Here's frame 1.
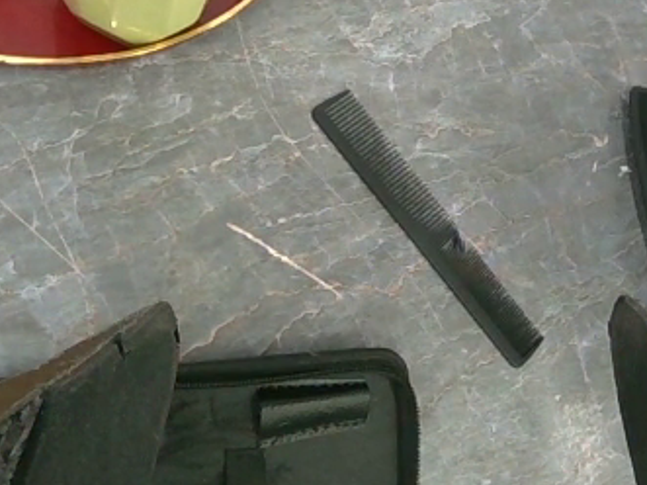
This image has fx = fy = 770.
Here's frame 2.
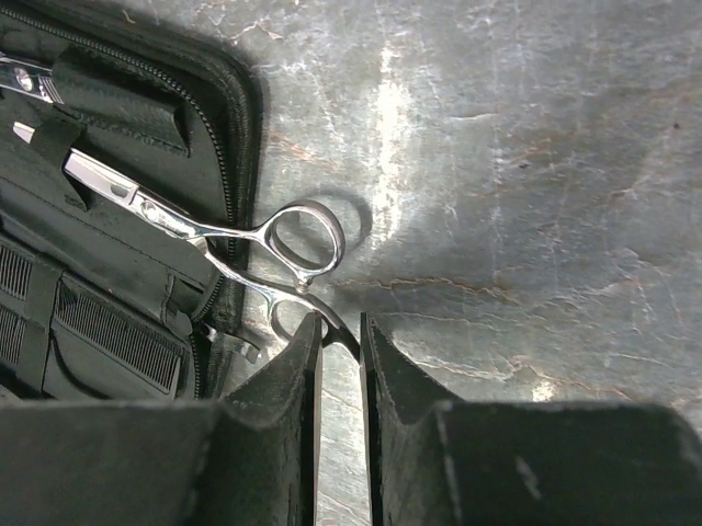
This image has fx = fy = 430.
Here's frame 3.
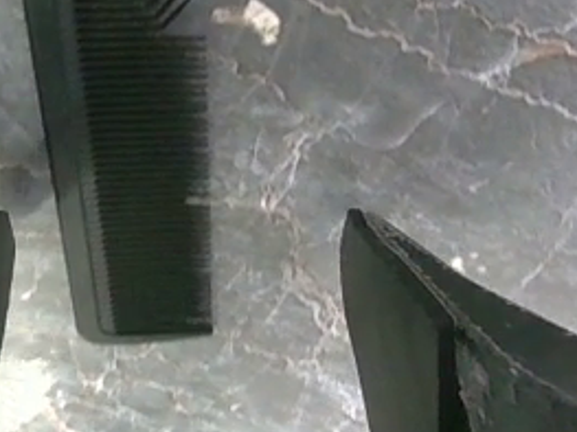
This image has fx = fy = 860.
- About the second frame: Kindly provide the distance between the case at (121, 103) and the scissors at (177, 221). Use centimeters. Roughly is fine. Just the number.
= 4
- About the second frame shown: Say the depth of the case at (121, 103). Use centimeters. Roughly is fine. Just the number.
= 14
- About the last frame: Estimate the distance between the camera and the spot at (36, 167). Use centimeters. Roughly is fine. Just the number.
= 15
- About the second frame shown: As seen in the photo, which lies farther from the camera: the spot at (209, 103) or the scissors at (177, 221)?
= scissors at (177, 221)
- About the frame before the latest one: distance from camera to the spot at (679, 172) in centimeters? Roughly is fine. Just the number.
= 9
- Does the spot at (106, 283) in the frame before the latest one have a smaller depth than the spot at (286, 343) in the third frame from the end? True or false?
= True.
